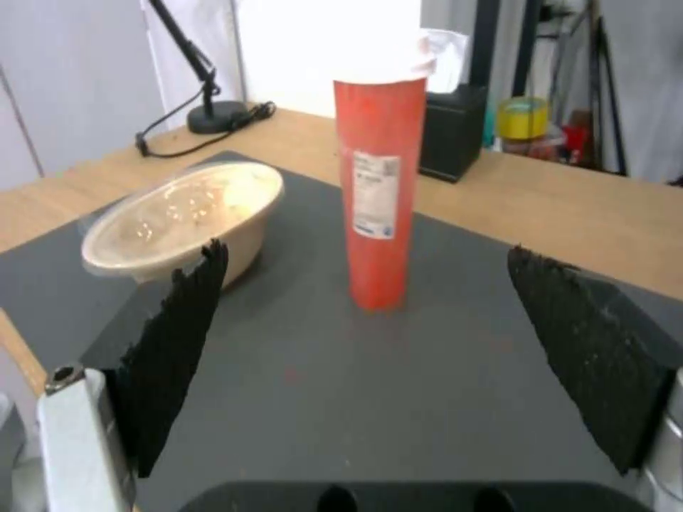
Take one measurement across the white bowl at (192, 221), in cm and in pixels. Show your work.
Physical size ≈ 16.5 cm
Opposite edges: (99, 218), (264, 225)
Size in the image = sqrt((264 - 99)^2 + (225 - 218)^2) = 165 px
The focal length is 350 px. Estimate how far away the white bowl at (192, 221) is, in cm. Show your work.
Depth = focal length * physical size / size in the image = 350 * 16.5 / 165 = 35.0 cm
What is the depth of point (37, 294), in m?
0.39
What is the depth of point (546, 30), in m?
1.49
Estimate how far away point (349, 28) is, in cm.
74.5
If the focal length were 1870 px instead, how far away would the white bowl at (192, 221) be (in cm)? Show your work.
Depth = focal length * physical size / size in the image = 1870 * 16.5 / 165 = 187.0 cm
